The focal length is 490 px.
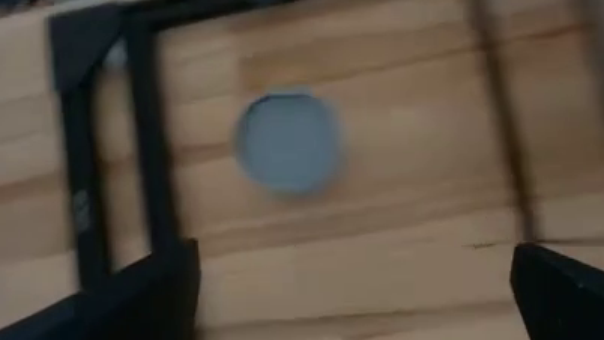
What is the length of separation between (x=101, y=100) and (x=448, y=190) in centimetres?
26.8

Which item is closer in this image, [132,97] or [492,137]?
[492,137]

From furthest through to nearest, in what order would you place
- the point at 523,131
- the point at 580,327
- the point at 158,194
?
the point at 158,194
the point at 523,131
the point at 580,327

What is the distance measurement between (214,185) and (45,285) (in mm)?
148

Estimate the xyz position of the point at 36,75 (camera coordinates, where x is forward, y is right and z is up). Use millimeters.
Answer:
(391, -208, 74)

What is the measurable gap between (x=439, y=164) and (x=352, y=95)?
0.08m

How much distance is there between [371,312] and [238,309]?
9.5cm

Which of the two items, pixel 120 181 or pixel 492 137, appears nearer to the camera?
pixel 492 137

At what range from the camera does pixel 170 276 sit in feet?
0.29

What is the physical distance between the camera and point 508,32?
34.2 centimetres

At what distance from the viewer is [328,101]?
0.36 meters

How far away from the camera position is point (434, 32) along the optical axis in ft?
1.15

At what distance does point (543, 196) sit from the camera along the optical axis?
323 millimetres

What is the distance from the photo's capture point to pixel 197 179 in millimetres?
366

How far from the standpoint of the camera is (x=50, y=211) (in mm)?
376

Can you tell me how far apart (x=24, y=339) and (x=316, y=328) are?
292mm

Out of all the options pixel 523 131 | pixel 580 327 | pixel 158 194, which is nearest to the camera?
pixel 580 327

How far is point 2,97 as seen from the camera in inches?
15.60

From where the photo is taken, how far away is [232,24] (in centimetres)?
37.7

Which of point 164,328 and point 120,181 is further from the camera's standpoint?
point 120,181

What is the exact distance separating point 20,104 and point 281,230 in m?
0.23

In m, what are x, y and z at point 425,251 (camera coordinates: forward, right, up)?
(0.330, 0.086, -0.056)

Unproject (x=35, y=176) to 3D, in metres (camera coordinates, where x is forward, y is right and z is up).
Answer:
(0.382, -0.206, -0.005)
